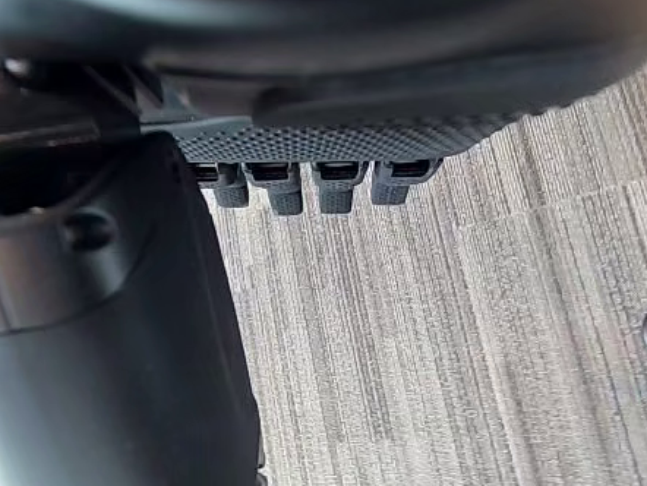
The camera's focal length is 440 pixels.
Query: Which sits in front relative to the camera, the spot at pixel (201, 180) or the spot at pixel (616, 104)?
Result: the spot at pixel (201, 180)
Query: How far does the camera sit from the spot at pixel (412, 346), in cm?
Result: 62.3 cm
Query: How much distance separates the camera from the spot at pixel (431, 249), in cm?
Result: 63.4 cm
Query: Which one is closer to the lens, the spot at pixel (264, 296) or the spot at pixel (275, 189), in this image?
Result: the spot at pixel (275, 189)
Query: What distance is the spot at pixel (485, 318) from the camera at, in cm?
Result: 59.4 cm
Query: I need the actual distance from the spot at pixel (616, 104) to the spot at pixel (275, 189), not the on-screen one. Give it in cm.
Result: 61.6 cm
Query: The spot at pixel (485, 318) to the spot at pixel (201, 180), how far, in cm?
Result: 56.8 cm
